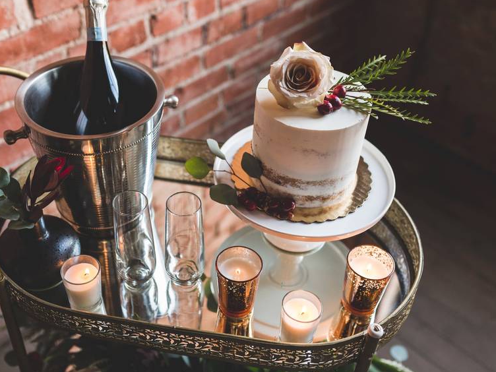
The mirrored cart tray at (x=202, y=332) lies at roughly 107.6 centimetres from the camera.
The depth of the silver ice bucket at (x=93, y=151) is 108.7 centimetres.
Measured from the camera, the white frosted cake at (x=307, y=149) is 105.0 centimetres away.
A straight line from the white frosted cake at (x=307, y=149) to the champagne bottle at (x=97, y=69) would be 33.9 centimetres long.
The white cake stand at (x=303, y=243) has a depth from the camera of 117.5 centimetres.
